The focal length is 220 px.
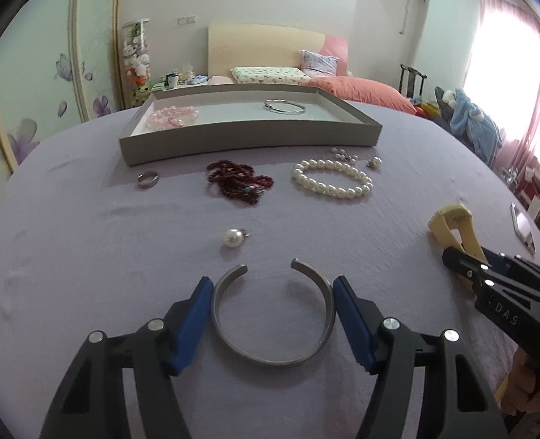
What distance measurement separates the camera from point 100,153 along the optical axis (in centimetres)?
23.0

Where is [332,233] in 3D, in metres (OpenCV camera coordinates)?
(0.047, 0.010, 0.164)

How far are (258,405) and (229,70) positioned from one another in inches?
90.35

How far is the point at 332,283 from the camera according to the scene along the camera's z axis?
5.27 inches

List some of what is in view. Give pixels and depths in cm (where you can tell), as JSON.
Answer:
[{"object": "pink bead bracelet", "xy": [174, 116]}, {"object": "pearl bracelet", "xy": [330, 178]}, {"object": "table", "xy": [76, 265]}, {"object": "grey tray", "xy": [246, 134], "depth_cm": 22.5}, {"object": "ring", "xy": [147, 178]}, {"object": "single pearl pendant", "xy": [232, 238], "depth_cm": 14.4}]

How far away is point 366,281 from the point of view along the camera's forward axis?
136mm

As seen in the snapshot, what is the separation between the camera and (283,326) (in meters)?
0.11

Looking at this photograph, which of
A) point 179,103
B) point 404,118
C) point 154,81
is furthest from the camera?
point 154,81

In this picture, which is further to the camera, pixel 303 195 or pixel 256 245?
pixel 303 195

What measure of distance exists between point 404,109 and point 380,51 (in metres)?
1.69

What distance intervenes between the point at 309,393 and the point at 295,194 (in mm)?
152

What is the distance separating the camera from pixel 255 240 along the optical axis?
153mm

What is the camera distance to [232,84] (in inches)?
13.90

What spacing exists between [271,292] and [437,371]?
99 mm

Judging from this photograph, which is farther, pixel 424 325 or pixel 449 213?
pixel 449 213

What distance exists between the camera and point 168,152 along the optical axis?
0.21 metres

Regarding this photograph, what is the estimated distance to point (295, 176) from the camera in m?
0.20

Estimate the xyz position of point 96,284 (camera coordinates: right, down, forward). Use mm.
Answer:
(-118, 43, 112)
